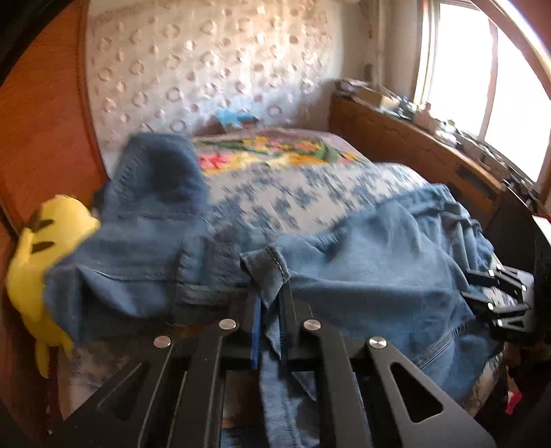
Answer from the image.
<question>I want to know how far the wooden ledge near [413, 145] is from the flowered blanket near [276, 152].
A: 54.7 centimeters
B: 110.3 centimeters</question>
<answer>B</answer>
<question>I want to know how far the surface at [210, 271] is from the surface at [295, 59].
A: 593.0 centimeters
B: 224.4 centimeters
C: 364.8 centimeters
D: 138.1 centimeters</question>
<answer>B</answer>
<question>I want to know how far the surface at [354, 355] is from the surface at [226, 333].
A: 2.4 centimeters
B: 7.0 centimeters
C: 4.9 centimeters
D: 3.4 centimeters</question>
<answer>C</answer>
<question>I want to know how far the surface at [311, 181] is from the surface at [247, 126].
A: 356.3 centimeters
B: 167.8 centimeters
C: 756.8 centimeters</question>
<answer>B</answer>
